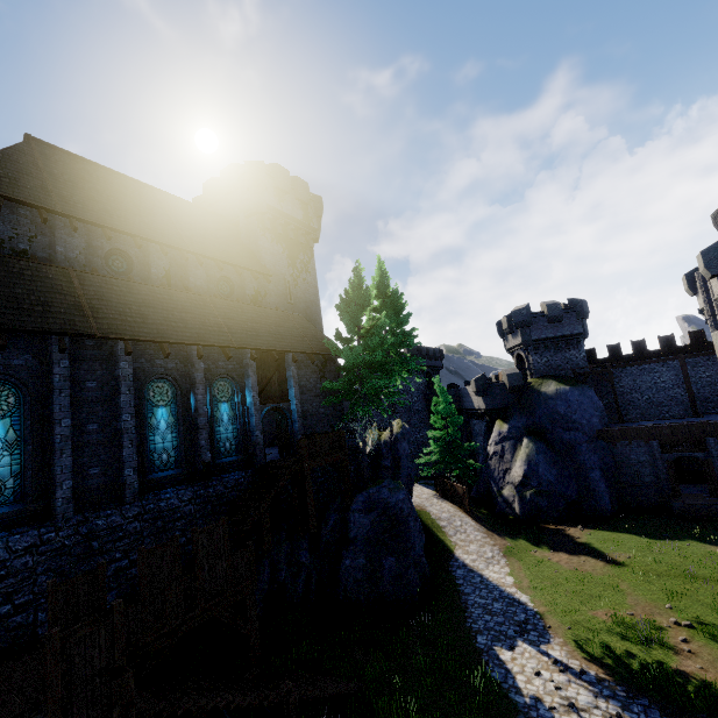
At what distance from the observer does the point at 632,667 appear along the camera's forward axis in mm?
13239

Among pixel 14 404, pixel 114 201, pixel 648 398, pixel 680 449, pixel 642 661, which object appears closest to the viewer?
pixel 14 404

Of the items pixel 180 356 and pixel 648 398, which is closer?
pixel 180 356

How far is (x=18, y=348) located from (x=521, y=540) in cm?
2811

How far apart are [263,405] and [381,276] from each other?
14494 millimetres

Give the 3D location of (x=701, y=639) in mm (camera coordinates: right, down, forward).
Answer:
(12783, 10477, 14156)

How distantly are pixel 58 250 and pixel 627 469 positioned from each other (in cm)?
3773

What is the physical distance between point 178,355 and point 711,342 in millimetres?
41165

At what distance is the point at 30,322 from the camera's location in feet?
38.6

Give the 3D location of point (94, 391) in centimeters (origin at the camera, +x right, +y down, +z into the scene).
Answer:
(-943, 116, 1318)

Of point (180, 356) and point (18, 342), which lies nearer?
point (18, 342)

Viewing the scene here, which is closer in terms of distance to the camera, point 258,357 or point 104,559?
point 104,559

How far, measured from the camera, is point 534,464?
29.6 metres

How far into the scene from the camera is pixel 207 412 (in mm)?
16740

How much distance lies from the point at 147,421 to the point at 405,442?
16457 millimetres

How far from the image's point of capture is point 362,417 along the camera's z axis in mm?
22095

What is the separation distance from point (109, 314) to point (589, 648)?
22.4 m

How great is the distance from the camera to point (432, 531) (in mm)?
26286

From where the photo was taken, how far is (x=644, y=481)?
28.0 metres

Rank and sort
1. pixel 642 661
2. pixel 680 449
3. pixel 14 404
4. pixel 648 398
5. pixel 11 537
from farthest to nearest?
pixel 648 398
pixel 680 449
pixel 642 661
pixel 14 404
pixel 11 537

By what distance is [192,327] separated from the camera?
1695 cm

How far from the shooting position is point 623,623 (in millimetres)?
15631

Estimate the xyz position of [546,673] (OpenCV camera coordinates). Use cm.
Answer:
(669, 1122, 1348)
